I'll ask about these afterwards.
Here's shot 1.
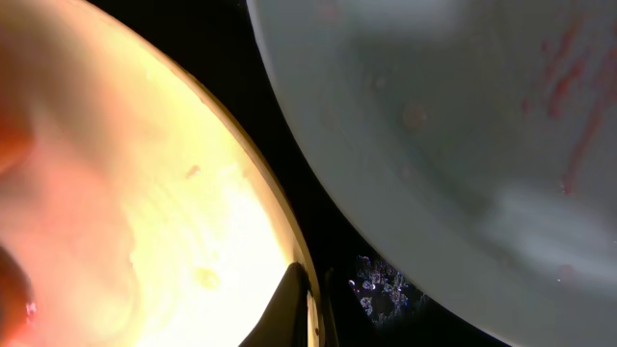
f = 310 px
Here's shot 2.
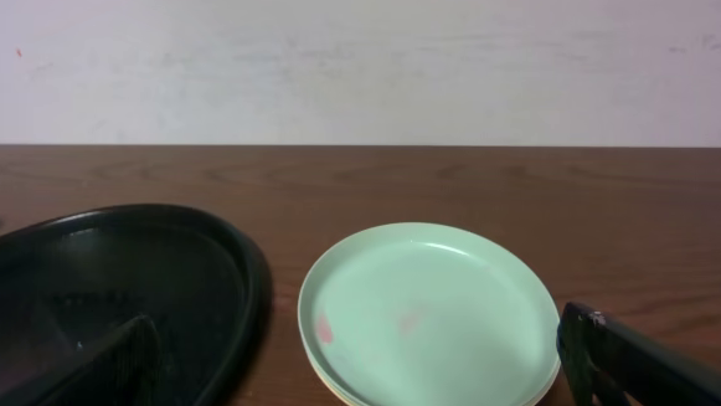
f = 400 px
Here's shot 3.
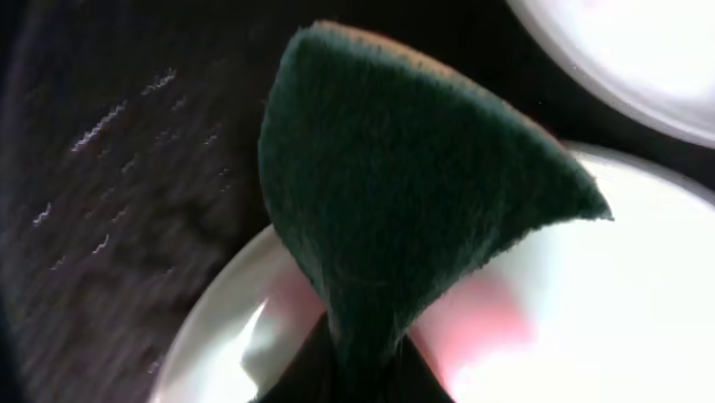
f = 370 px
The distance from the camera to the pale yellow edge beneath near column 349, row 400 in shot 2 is 0.244m.
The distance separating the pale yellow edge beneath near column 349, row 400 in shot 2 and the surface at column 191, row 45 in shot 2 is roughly 0.546m.
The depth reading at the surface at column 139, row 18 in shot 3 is 0.103m.
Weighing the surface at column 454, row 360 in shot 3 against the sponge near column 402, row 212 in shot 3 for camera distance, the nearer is the sponge near column 402, row 212 in shot 3.
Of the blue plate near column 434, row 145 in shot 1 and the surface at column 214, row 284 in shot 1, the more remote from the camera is the surface at column 214, row 284 in shot 1.
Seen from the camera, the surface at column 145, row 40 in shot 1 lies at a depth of 0.083m.
